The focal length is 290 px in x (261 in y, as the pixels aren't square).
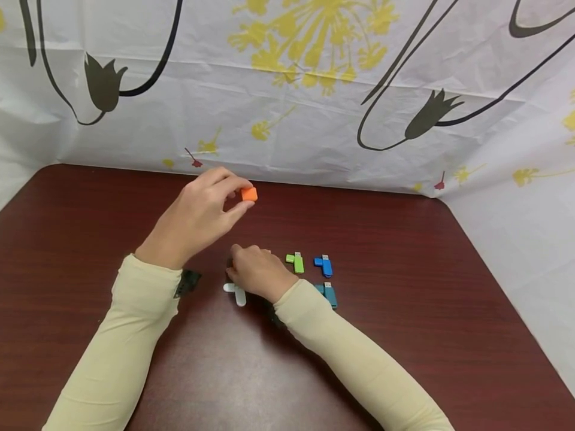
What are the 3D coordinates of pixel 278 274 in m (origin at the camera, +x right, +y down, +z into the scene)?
(-0.014, 0.094, 0.411)

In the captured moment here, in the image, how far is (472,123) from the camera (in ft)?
2.03

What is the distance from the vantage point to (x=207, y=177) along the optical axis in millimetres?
324

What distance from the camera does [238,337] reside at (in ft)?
1.44

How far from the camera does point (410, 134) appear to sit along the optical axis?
2.015ft

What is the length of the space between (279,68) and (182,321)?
48.3 cm

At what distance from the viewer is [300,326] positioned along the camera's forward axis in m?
0.37

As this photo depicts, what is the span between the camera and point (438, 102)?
56.8cm

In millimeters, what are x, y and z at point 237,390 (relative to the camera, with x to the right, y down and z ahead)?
(-69, 267, 388)

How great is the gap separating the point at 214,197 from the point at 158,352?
28.3cm

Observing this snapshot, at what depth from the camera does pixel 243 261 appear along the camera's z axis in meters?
0.43

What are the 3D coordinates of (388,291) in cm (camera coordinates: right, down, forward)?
(18.4, 15.6, 55.3)

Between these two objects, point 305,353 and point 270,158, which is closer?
point 305,353

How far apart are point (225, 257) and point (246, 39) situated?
40.4cm

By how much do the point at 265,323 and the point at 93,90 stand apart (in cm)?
51.7

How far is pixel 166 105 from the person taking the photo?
499 millimetres

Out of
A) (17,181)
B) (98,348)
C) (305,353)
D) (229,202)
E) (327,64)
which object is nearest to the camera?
(98,348)

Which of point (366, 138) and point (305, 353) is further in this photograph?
point (366, 138)

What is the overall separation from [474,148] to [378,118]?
24.4cm

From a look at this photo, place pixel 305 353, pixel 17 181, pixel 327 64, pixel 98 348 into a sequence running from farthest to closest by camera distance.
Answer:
1. pixel 17 181
2. pixel 327 64
3. pixel 305 353
4. pixel 98 348

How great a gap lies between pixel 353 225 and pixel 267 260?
0.958 ft

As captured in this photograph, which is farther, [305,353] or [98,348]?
[305,353]

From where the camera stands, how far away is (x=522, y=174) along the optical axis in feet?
2.02
